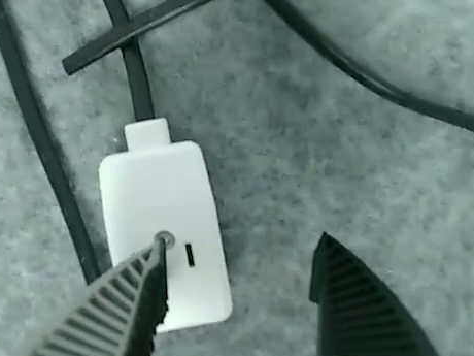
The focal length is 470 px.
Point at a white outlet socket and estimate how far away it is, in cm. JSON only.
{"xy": [158, 204], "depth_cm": 12.8}
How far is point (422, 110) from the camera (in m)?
0.137
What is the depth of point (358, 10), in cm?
13.5
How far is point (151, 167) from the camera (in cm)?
12.7
